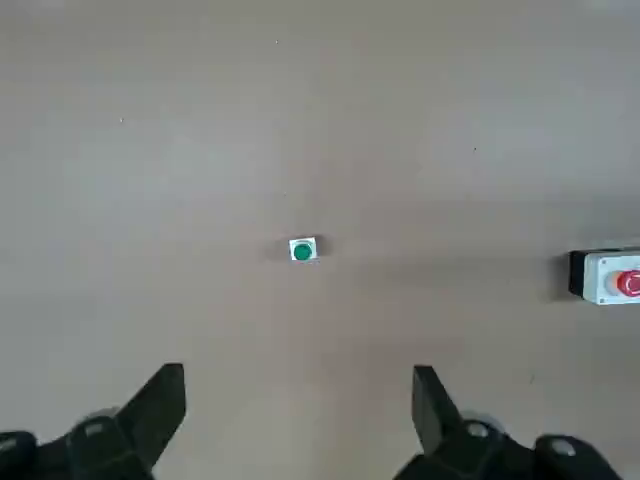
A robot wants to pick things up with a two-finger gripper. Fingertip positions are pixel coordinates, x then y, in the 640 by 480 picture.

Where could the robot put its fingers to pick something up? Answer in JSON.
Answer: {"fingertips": [[301, 233], [303, 264]]}

